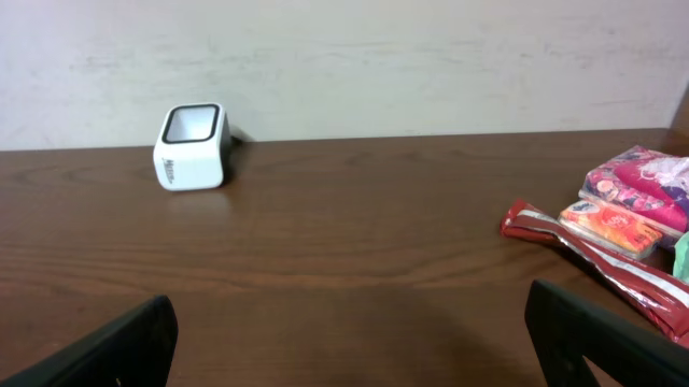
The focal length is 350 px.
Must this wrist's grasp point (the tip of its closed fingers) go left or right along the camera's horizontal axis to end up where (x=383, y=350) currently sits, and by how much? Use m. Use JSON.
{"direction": "right", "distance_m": 0.033}

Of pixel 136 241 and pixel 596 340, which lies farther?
pixel 136 241

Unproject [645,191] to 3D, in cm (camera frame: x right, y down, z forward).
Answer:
(30.5, 0.0, 34.6)

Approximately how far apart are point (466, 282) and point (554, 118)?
415mm

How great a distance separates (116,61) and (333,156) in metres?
0.375

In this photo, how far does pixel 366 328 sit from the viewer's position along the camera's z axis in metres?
0.283

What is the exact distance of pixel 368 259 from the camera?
1.153 feet

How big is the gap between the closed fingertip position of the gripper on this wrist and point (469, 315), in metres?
0.232

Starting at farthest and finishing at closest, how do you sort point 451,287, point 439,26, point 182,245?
1. point 439,26
2. point 182,245
3. point 451,287

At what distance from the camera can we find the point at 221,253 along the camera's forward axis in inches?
14.52

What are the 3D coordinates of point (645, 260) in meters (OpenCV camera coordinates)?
(0.286, 0.065, 0.325)

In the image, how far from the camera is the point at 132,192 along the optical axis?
485 mm

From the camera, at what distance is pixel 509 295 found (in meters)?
0.305

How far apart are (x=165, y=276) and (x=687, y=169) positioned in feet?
1.773

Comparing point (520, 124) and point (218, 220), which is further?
point (520, 124)

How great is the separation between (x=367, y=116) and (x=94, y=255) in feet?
1.396

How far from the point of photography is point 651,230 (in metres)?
0.327

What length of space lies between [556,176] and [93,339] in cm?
53.1

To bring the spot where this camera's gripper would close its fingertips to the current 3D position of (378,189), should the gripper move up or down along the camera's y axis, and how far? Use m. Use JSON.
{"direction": "up", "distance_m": 0.038}

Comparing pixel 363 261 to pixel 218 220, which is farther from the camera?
pixel 218 220

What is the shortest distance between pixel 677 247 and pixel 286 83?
1.681 feet

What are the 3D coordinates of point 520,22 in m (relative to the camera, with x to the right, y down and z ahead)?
(0.264, -0.251, 0.511)

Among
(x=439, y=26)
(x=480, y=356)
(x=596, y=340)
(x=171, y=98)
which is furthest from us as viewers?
(x=171, y=98)

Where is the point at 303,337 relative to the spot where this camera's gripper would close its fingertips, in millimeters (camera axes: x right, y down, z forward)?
(-30, 81, 184)

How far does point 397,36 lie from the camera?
1.718 feet

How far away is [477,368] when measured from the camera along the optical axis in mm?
250

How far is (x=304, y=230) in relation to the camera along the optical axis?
0.398 meters
